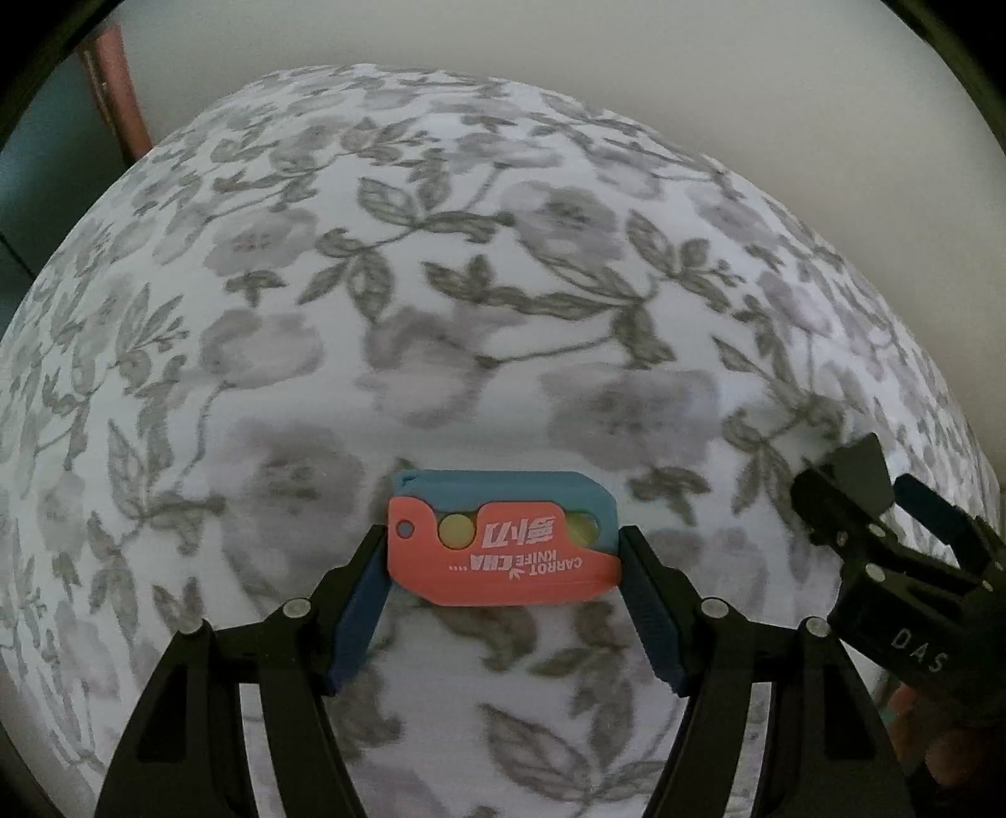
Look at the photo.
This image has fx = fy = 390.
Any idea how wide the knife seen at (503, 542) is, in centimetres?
About 4.0 centimetres across.

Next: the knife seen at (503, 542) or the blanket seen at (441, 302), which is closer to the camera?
The knife is closest.

